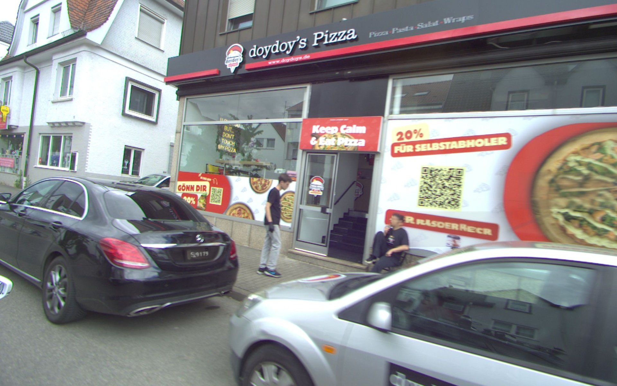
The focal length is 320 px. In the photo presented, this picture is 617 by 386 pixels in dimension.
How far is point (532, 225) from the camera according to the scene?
485cm

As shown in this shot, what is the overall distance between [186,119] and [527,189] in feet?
28.2

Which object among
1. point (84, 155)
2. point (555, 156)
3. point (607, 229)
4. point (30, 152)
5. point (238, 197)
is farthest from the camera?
point (30, 152)

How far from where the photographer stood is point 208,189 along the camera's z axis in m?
8.62

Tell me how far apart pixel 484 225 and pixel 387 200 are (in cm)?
167

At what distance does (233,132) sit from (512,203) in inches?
331

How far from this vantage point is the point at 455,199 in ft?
17.8

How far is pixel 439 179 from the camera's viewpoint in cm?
555

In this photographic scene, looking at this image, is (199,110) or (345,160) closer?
(345,160)

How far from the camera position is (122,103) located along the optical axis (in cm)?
1358

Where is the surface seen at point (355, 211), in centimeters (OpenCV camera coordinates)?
(146, 31, 1016)

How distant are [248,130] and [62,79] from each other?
930cm

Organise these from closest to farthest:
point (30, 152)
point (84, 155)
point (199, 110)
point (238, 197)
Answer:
point (238, 197) < point (199, 110) < point (84, 155) < point (30, 152)

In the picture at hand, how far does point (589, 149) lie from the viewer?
179 inches

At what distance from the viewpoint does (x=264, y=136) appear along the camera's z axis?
1182cm

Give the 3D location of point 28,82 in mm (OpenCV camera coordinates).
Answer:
(-14166, -5757, 15956)

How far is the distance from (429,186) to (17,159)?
796 inches

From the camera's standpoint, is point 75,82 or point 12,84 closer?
point 75,82

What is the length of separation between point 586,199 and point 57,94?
18.1m

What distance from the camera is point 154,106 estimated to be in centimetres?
1486

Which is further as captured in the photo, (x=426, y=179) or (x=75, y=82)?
(x=75, y=82)

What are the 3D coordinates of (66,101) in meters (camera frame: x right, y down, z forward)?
(-9.90, -3.92, 12.87)

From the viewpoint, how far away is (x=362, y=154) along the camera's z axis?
6274mm
